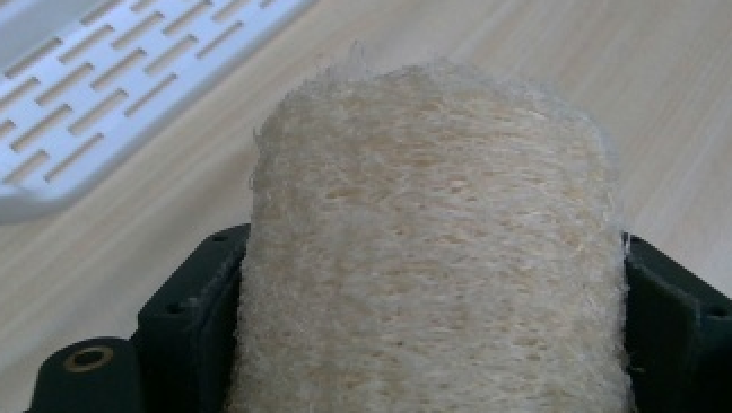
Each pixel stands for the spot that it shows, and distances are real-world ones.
The distance separating the point at <16, 224> and the point at <159, 380> is roughly 11.6 cm.
The photo places the point at <281, 53> at a depth of 18.0 cm.
The point at <159, 380> lies at roughly 6.7 cm from the camera.
Of the point at <507, 314> and the point at <118, 285>, the camera is farther from the point at <118, 285>.
The point at <719, 321> lies at roughly 6.4 cm from the camera.
